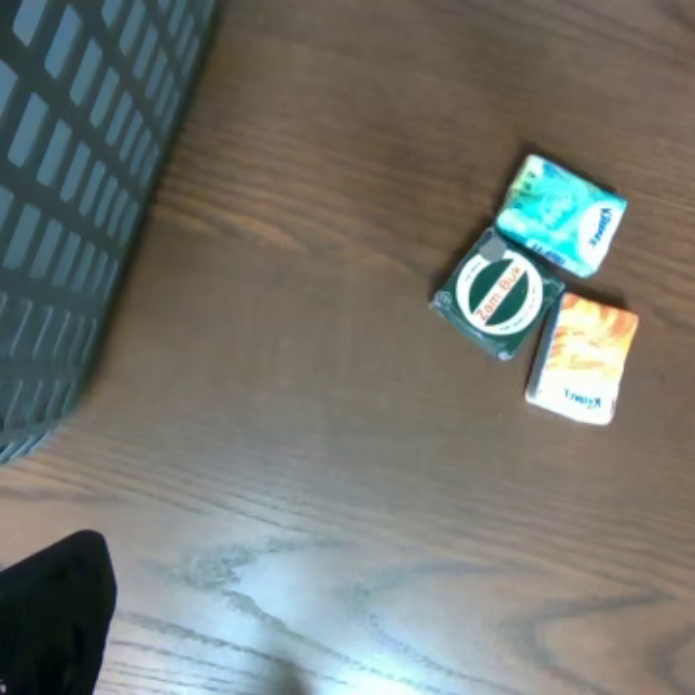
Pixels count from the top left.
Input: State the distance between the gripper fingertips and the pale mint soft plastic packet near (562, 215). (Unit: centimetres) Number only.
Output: 34.2
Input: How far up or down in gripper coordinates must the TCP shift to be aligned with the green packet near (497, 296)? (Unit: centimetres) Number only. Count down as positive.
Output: 7.4
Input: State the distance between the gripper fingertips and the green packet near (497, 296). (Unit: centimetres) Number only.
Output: 31.8
